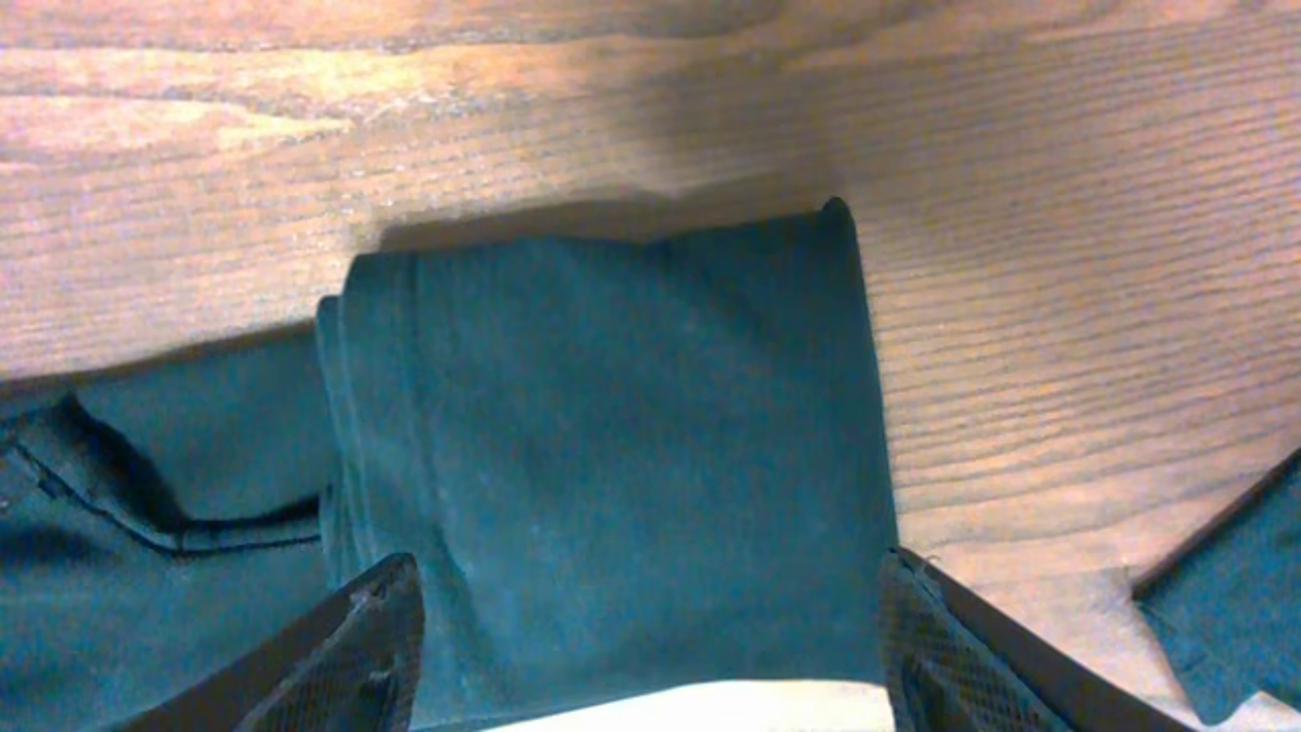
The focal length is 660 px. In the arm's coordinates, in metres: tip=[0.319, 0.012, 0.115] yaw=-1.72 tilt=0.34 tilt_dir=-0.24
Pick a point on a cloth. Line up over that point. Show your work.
Cloth: at (572, 415)
Going straight down, the gripper lands at: (634, 449)
Offset right in the image ≈ -0.019 m
Offset up in the image ≈ 0.010 m
Image right, in the arm's axes = (cos(yaw), sin(yaw)) = (cos(-1.72), sin(-1.72)) = (-0.149, -0.989)
Image up, in the arm's axes = (-sin(yaw), cos(yaw)) = (0.989, -0.149)
Move = offset right × image right + offset up × image up = -0.019 × (-0.149, -0.989) + 0.010 × (0.989, -0.149) = (0.013, 0.017) m
Target = tip + move = (0.319, 0.012) + (0.013, 0.017) = (0.332, 0.029) m
Distance to move = √(0.013² + 0.017²) = 0.021 m
Lined up to begin with (within 0.02 m)? 0.021 ≥ 0.02, so no
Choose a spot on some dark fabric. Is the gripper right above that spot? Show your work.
Dark fabric: at (1222, 600)
Going straight down, the gripper lands at: (634, 449)
Offset right in the image ≈ 0.205 m
Offset up in the image ≈ -0.059 m
Image right, in the arm's axes = (cos(yaw), sin(yaw)) = (cos(-1.72), sin(-1.72)) = (-0.149, -0.989)
Image up, in the arm's axes = (-sin(yaw), cos(yaw)) = (0.989, -0.149)
Move = offset right × image right + offset up × image up = 0.205 × (-0.149, -0.989) + (-0.059) × (0.989, -0.149) = (-0.089, -0.194) m
Target = tip + move = (0.319, 0.012) + (-0.089, -0.194) = (0.230, -0.182) m
Distance to move = √((-0.089)² + (-0.194)²) = 0.213 m
Lined up (within 0.02 m)? 0.213 ≥ 0.02, so no
